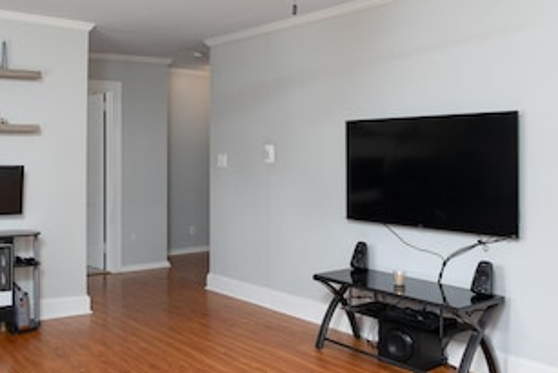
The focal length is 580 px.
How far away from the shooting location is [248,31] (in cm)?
546

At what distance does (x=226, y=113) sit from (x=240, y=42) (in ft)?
2.34

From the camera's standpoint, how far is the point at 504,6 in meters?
3.87

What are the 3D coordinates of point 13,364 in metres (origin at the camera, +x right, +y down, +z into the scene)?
(-1.73, 1.17, 3.64)

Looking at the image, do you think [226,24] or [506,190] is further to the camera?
[226,24]

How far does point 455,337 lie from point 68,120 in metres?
3.37

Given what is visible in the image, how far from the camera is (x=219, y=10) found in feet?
15.3

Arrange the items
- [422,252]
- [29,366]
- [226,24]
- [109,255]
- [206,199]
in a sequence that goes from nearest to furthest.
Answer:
[29,366] < [422,252] < [226,24] < [109,255] < [206,199]

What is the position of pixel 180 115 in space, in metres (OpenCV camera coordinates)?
(-1.35, -0.97, 7.85)

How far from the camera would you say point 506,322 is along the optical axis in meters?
3.94

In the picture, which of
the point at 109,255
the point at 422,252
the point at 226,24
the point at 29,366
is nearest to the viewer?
the point at 29,366

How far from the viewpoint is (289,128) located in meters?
5.21

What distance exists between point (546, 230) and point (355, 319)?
1.49 m

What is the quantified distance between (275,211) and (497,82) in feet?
7.12

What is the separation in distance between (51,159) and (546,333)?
3720 millimetres

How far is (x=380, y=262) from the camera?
4576mm

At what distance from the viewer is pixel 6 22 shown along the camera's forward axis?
174 inches

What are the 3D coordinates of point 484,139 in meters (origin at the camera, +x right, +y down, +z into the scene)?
(1.23, -0.31, 3.91)

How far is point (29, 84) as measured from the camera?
4.59 metres

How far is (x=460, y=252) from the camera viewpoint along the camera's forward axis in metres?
4.12

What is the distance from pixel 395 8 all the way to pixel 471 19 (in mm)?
584

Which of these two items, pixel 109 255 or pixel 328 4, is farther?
pixel 109 255

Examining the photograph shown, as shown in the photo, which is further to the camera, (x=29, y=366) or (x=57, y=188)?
(x=57, y=188)
